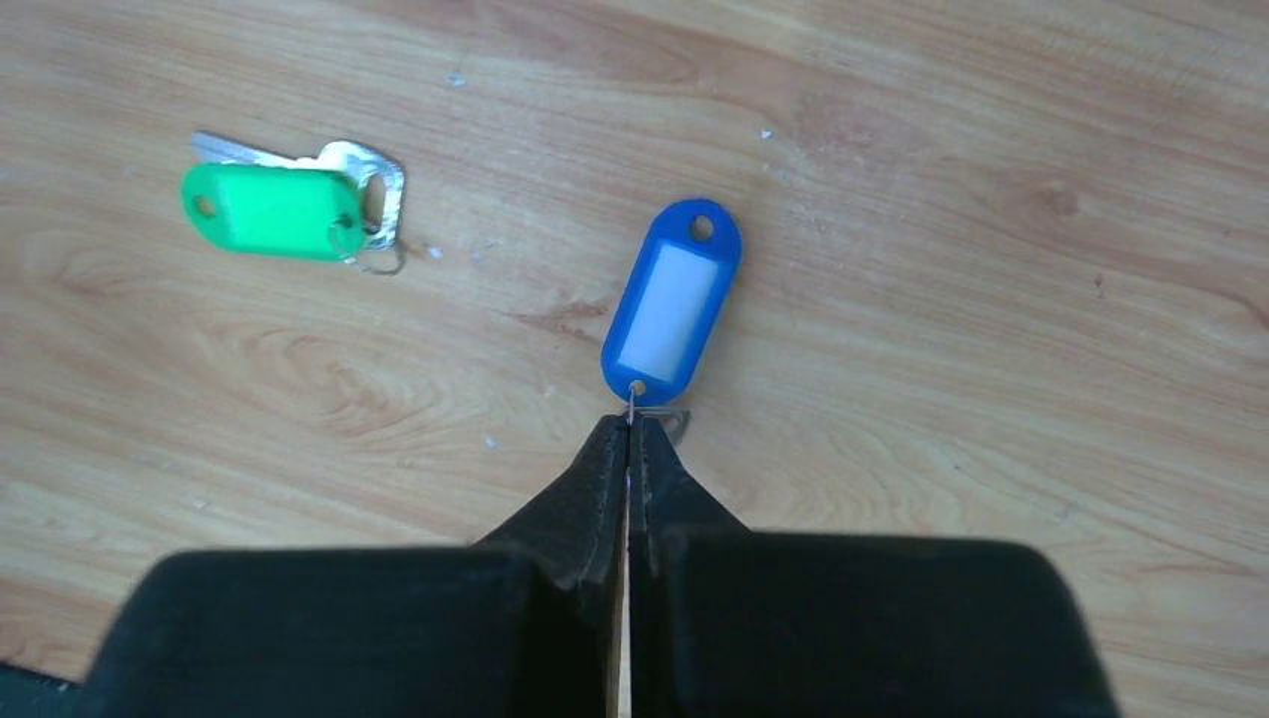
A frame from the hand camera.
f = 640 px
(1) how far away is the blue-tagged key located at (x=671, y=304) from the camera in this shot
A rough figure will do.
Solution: Around 15 cm.
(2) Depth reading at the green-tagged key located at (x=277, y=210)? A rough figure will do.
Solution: The green-tagged key located at (x=277, y=210) sits about 15 cm away.
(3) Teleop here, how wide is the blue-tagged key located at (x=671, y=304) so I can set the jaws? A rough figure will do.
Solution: That'd be about 2 cm.
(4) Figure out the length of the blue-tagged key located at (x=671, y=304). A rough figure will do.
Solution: It comes to about 5 cm.
